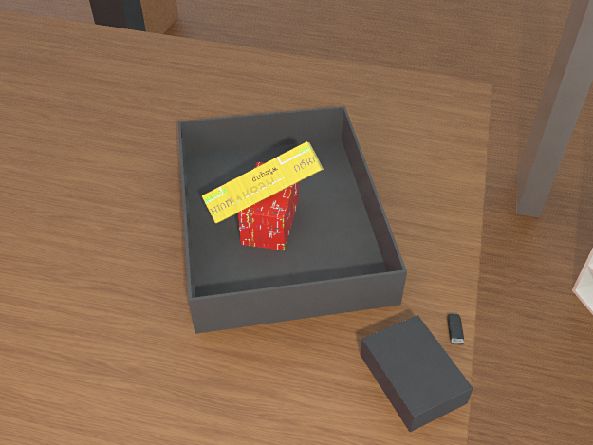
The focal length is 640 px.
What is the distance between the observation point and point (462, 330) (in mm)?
889

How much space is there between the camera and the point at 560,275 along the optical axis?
2182mm

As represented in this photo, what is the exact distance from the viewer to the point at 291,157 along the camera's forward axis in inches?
37.08

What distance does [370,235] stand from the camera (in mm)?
1027

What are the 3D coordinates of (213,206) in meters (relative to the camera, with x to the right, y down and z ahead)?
(-0.124, -0.024, 0.962)

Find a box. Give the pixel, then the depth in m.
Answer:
(415, 372), 0.806 m

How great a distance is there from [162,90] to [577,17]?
1.330 m

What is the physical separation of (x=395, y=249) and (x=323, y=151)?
33.0 centimetres

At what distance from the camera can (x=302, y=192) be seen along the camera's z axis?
1100 millimetres

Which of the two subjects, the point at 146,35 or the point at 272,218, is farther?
the point at 146,35

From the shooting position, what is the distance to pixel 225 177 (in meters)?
1.126

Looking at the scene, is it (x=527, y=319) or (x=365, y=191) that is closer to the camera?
(x=365, y=191)

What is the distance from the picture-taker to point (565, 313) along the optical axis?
81.40 inches

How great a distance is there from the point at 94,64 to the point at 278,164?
2.150 ft

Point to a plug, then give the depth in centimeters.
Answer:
[455, 329], 88.9 centimeters

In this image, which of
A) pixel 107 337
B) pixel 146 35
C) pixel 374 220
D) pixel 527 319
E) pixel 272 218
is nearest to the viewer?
pixel 107 337

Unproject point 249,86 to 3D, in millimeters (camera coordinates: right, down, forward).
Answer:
(-99, -283, 1333)

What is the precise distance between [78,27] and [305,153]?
839mm

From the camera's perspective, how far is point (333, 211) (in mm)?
1067
